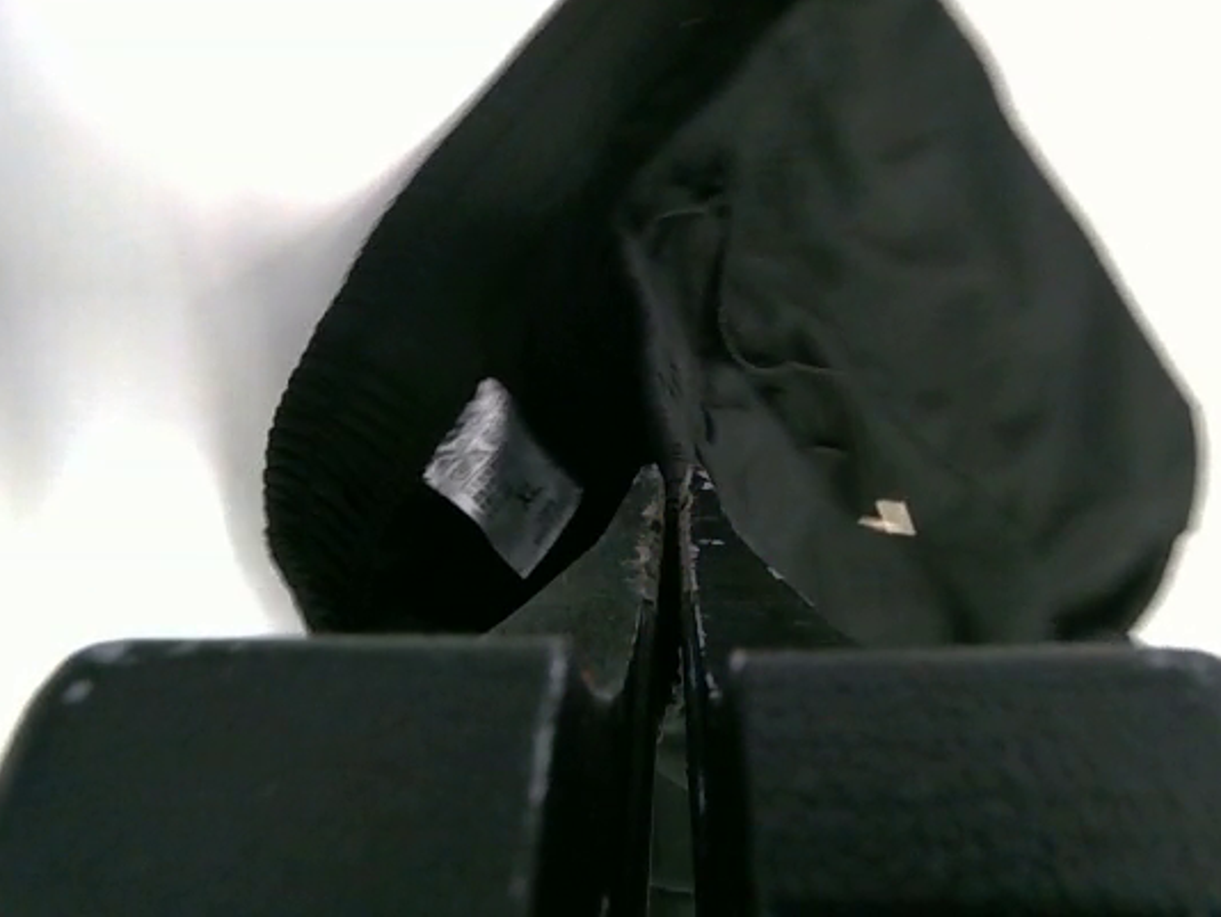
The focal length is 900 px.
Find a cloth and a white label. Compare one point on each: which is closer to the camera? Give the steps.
Cloth: at (922, 344), depth: about 37.9 cm
White label: at (501, 476), depth: about 27.1 cm
Comparison: 27.1 < 37.9
Closer: white label
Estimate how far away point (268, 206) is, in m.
0.238
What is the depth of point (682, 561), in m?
0.104
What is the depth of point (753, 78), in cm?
32.0
